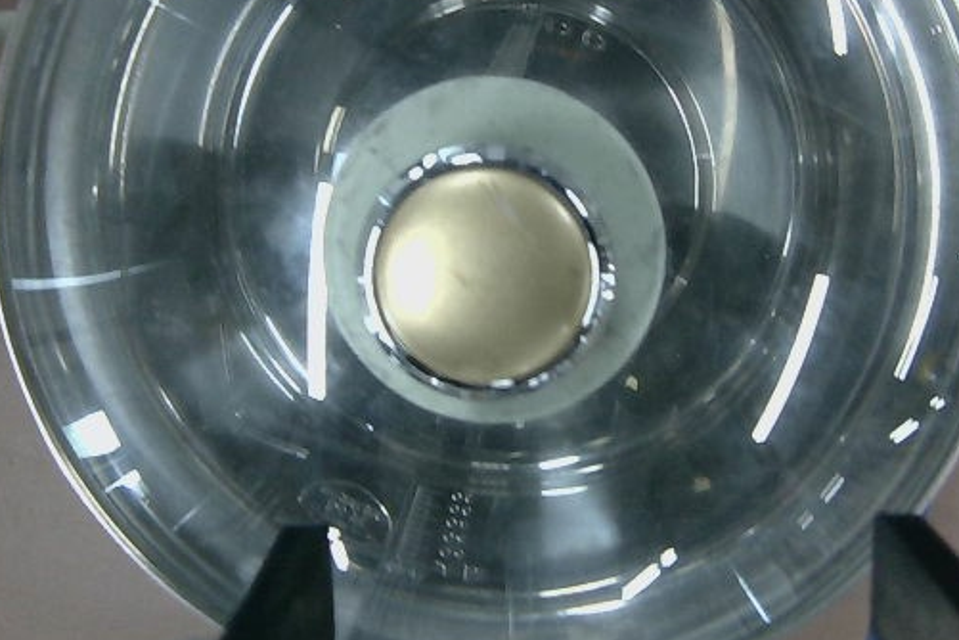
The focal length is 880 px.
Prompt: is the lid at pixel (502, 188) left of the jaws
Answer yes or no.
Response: Yes

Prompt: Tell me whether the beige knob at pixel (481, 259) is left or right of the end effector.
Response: left

